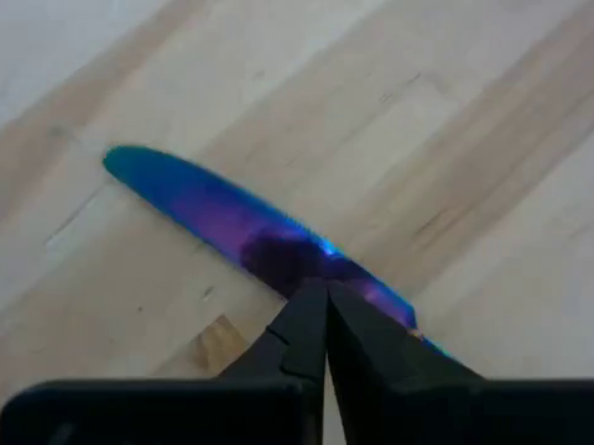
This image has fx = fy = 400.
Question: How far does the camera sit from the spot at 441,218?
Answer: 13.7cm

Question: What's the distance to the spot at 104,74 from the camera position?
Answer: 13.4cm

Question: I need to know which of the spot at 453,364 and the spot at 197,190 is farther from the camera.
Answer: The spot at 197,190

Question: Tell me how far into the scene the spot at 24,265 sits, measured from the camera.
Answer: 12.6cm

Question: What's the z-distance of the spot at 472,22 from the camera?
Answer: 14.5cm

Question: Give me the range from the camera to the spot at 515,187.
Answer: 14.0cm

Question: How far would I have to move to get from the spot at 472,22 to the spot at 24,265 in a straight line?
Answer: 17.5cm

